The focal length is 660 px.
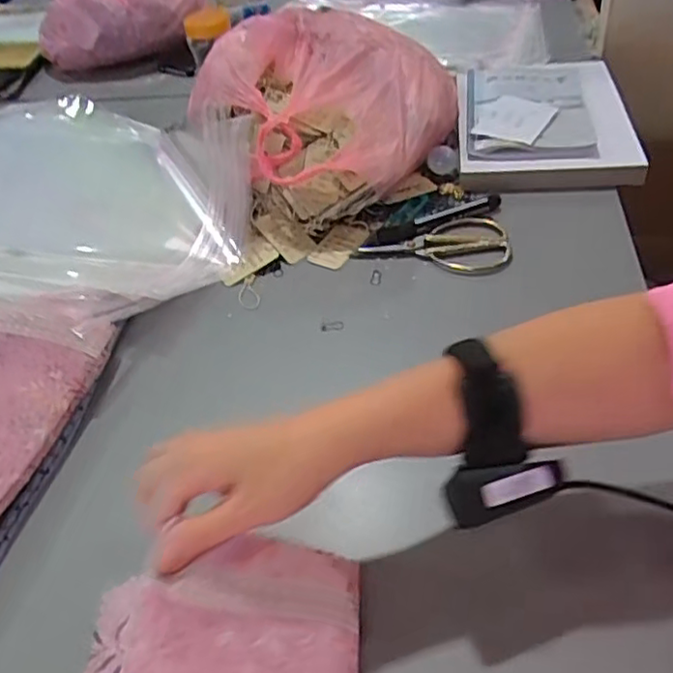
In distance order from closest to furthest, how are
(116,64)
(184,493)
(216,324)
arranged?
(184,493) < (216,324) < (116,64)

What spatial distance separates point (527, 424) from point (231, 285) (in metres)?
0.370

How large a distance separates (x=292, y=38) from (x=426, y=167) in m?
0.205

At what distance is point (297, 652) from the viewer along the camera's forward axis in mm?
362

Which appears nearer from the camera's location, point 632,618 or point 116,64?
point 632,618

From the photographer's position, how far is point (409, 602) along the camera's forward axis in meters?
0.408

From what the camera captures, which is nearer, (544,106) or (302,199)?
(302,199)

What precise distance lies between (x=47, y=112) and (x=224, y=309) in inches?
18.76

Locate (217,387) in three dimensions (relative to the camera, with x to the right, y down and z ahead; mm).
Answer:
(-112, 48, 613)

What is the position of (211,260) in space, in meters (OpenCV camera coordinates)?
(-0.127, -0.077, 0.665)

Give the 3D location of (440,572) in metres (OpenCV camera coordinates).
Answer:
(0.066, 0.151, 0.415)

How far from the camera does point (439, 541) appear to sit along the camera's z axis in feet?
1.417

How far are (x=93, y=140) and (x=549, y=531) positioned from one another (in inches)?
28.00

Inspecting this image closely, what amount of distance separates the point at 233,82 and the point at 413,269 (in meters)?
0.272

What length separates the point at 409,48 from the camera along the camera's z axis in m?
0.707

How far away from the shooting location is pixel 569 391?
377 mm

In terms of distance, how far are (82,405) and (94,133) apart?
434 mm

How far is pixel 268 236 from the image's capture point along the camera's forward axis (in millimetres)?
685

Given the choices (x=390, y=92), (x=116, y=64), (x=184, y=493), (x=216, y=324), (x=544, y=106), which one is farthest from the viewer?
(x=116, y=64)

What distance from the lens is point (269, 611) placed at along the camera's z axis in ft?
1.214

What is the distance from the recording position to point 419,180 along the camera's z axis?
73.0cm

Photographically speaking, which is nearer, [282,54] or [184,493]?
[184,493]

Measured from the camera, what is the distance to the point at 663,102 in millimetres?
1076
